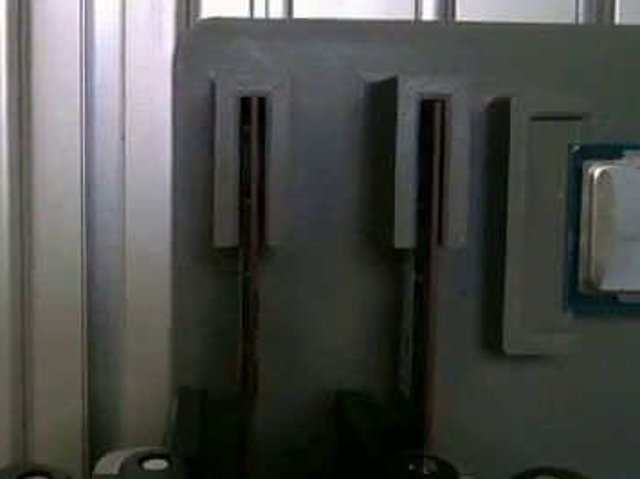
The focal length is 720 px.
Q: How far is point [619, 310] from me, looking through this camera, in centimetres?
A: Around 17.6 cm.
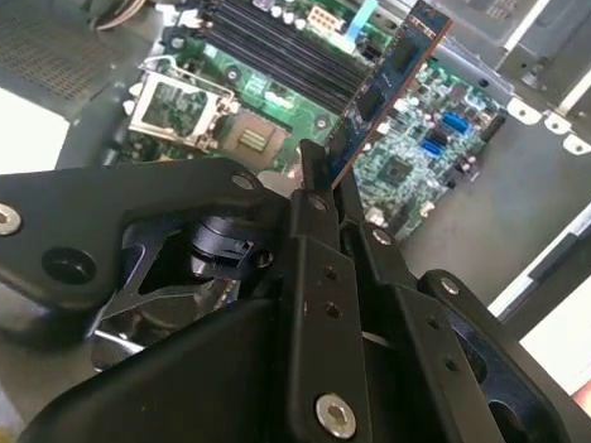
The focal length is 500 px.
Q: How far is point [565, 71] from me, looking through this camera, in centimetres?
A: Around 34.3 cm.
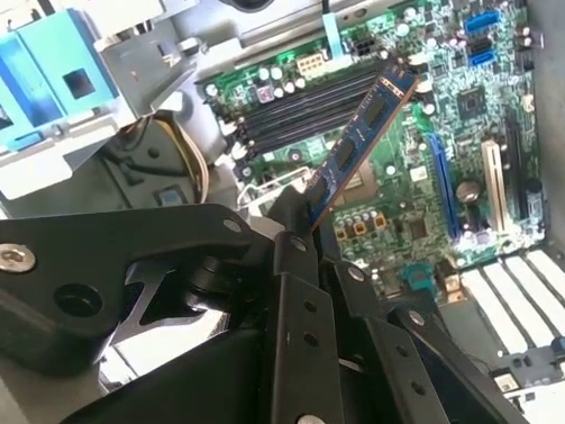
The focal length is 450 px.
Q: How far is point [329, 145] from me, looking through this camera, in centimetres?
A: Around 37.0 cm.
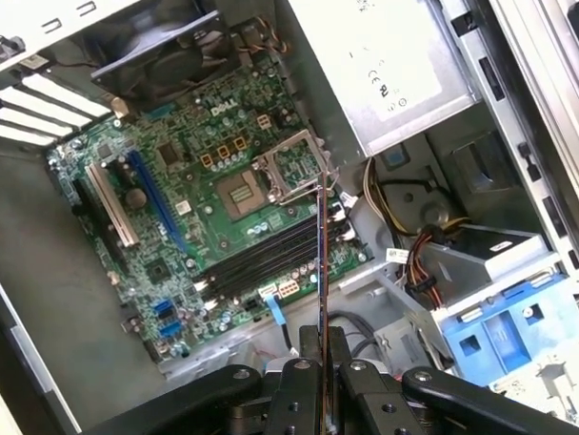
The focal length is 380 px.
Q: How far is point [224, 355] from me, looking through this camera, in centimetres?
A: Around 37.5 cm.
